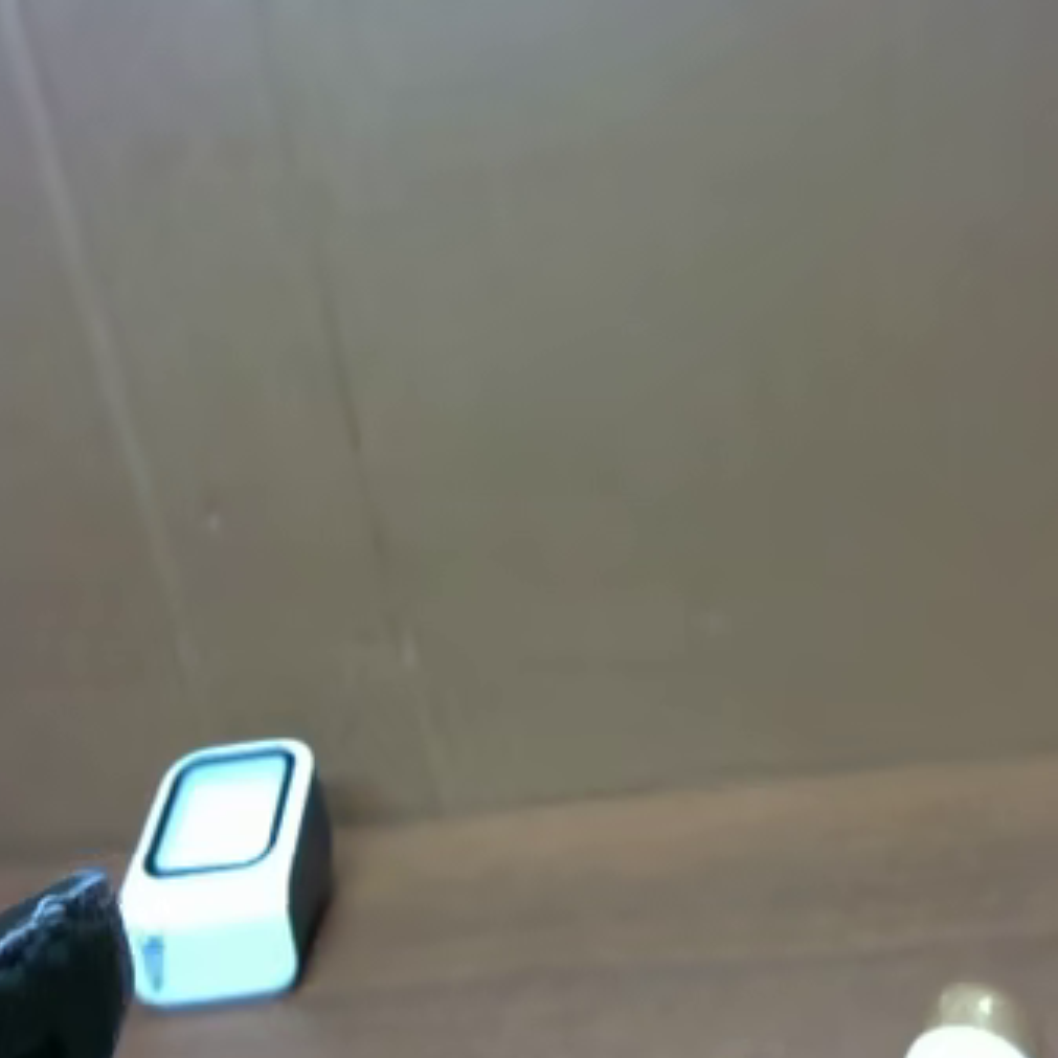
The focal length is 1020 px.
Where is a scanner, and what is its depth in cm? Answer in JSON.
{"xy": [224, 871], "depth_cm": 52.5}
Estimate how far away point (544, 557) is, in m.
0.616
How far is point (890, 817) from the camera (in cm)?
59.4
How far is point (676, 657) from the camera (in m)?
0.632
